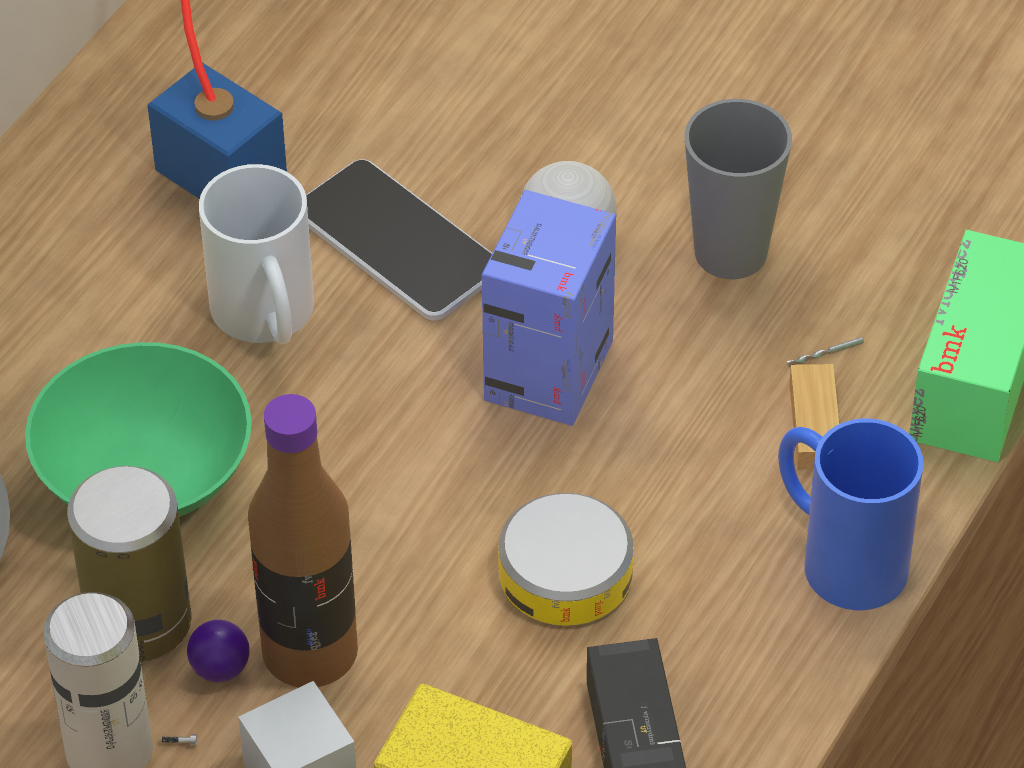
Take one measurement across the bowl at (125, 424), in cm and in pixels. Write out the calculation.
True size: about 14.3 cm
Opposite edges: (29, 414), (249, 438)
Size in pixels = sqrt((249 - 29)^2 + (438 - 414)^2) = 221 px
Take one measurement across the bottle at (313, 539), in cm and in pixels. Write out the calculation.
True size: about 5.9 cm
Opposite edges: (251, 544), (350, 537)
Size in pixels = sqrt((350 - 251)^2 + (544 - 537)^2) = 99 px
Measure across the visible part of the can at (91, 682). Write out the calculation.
True size: about 5.2 cm
Opposite edges: (53, 689), (142, 675)
Size in pixels = sqrt((142 - 53)^2 + (689 - 675)^2) = 90 px
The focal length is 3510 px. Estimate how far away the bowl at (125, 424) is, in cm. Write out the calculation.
Distance from the camera = focal length * true size / size in pixels = 3510 * 14.3 / 221 = 227.1 cm
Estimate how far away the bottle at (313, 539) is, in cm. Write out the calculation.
Distance from the camera = focal length * true size / size in pixels = 3510 * 5.9 / 99 = 209.2 cm
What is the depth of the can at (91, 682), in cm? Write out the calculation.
Distance from the camera = focal length * true size / size in pixels = 3510 * 5.2 / 90 = 202.8 cm
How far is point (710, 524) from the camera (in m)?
2.25
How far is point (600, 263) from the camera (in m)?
2.25
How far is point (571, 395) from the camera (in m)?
2.28
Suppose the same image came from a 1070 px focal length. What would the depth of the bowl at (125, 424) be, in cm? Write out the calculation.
Distance from the camera = focal length * true size / size in pixels = 1070 * 14.3 / 221 = 69.2 cm
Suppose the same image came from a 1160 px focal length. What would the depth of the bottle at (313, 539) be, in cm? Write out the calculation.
Distance from the camera = focal length * true size / size in pixels = 1160 * 5.9 / 99 = 69.1 cm
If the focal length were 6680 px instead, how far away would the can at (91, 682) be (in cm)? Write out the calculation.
Distance from the camera = focal length * true size / size in pixels = 6680 * 5.2 / 90 = 386.0 cm
